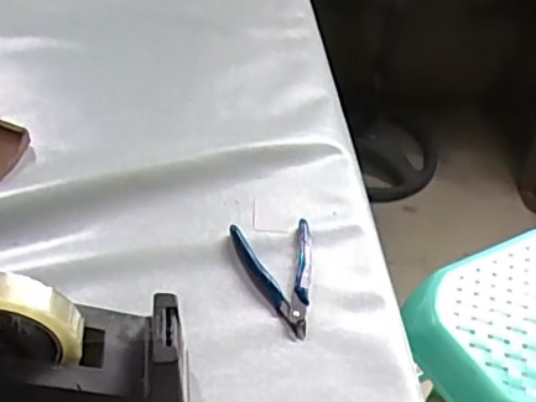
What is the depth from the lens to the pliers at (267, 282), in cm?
57.5
